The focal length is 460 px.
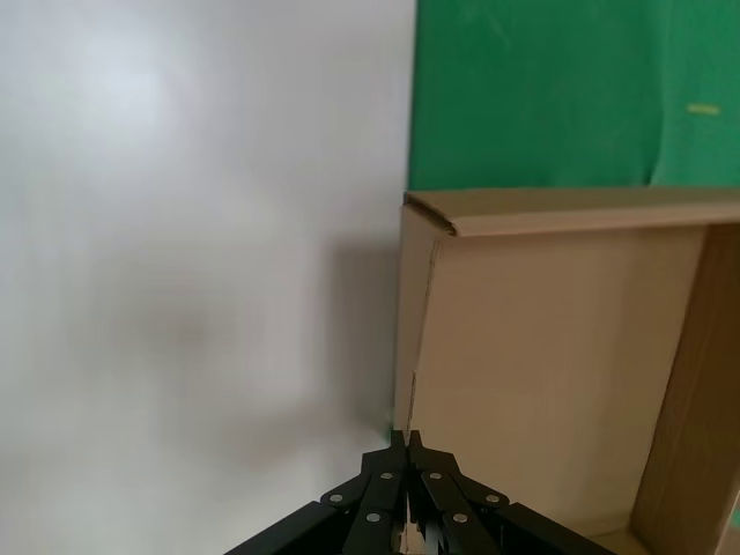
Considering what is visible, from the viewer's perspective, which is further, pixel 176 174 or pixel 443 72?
pixel 443 72

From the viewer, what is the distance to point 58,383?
258 mm

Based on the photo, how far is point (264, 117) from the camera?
0.277 m

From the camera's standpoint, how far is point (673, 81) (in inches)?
16.48

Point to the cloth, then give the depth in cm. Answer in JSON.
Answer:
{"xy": [555, 94], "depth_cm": 36.3}

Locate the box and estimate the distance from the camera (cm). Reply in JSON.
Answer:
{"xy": [555, 370], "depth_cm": 27.6}

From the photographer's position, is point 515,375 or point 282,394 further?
point 282,394

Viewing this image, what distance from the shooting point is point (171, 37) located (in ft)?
0.825

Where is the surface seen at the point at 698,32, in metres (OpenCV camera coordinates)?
(0.309, -0.234, 0.424)

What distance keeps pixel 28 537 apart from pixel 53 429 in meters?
0.068

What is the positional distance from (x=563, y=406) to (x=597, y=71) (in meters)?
0.280

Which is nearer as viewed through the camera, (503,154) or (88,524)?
(88,524)

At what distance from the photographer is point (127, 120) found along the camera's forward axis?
0.820ft

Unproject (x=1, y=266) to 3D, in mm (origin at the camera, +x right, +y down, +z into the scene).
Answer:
(-197, -7, 238)

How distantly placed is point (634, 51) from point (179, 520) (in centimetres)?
51.7

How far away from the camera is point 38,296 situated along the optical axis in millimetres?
247

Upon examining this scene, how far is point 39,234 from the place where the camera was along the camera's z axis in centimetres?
24.2

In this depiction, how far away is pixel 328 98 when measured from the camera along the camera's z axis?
0.955 ft

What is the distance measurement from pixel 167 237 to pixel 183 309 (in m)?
0.045
